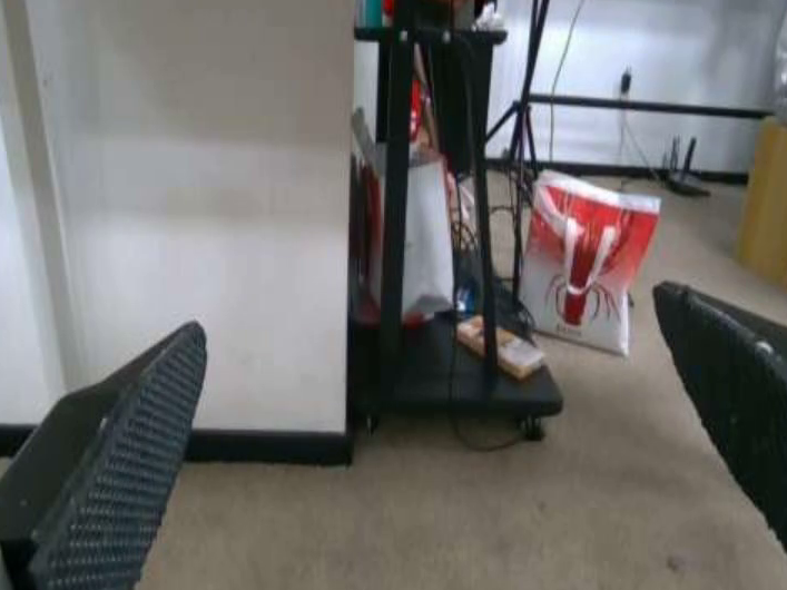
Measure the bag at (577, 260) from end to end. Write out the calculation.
Actual size ≈ 25.5 cm
Opposite edges: (526, 249), (634, 273)
Size in the image = √((634 − 526)² + (273 − 249)²) = 111 px
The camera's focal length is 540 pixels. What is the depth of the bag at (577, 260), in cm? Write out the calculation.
Depth = focal length × actual size ÷ size in the image = 540 × 25.5 ÷ 111 = 124.1 cm
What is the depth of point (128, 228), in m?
0.823
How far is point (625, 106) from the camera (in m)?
2.673
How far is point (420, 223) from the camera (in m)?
1.080
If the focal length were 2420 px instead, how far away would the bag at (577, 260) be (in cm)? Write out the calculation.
Depth = focal length × actual size ÷ size in the image = 2420 × 25.5 ÷ 111 = 555.9 cm
